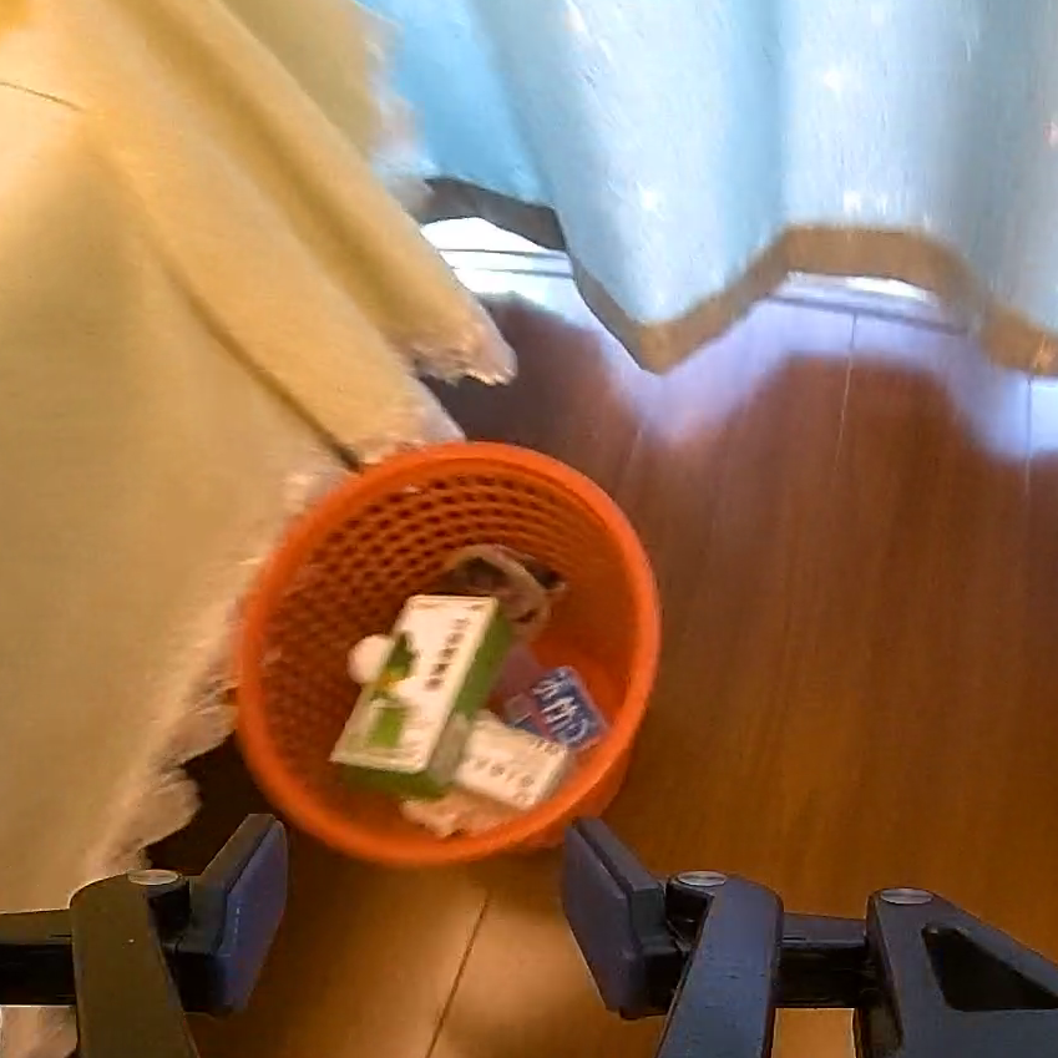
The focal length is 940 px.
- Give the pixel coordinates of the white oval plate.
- I can't spot any white oval plate.
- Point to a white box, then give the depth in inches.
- (x=514, y=769), 17 inches
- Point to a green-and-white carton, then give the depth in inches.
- (x=420, y=700), 18 inches
